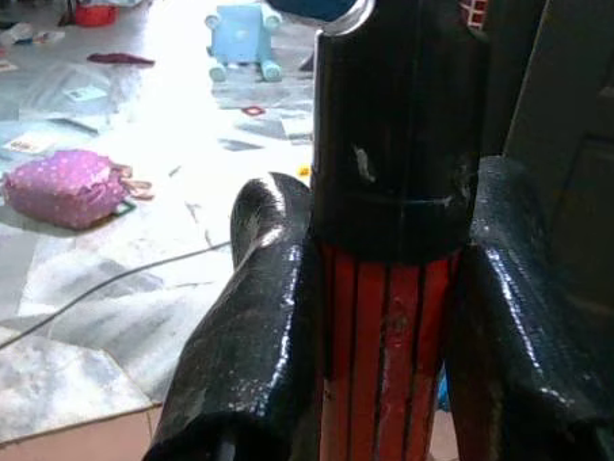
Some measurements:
What's the length of the vector from the surface at [377, 14] to the surface at [186, 201]? Reply in plain English.
=> About 62.0 in apart.
What's the length of the vector from the surface at [586, 22] to the surface at [594, 71]? Reply in plain English.
=> About 3.2 in apart.
What's the length of the vector from the surface at [439, 170] to the surface at [466, 297]? Reply in plain English.
=> About 0.7 in apart.
distance camera the surface at [586, 22]
Reply in plain English.
=> Somewhere near 32.9 in.
From this vantage point, how far off is the surface at [377, 14]? Reply in plain English.
=> Maybe 2.5 in.
Report the depth difference of the surface at [594, 71] with respect to the surface at [235, 298]. Reply in plain English.
=> The gap is 31.2 in.
Of the surface at [186, 201] and the surface at [439, 170], which sits deeper in the scene? Reply in plain English.
=> It's the surface at [186, 201].
Depth reading at the surface at [466, 297]? Reply in plain English.
=> It's roughly 2.9 in from the lens.
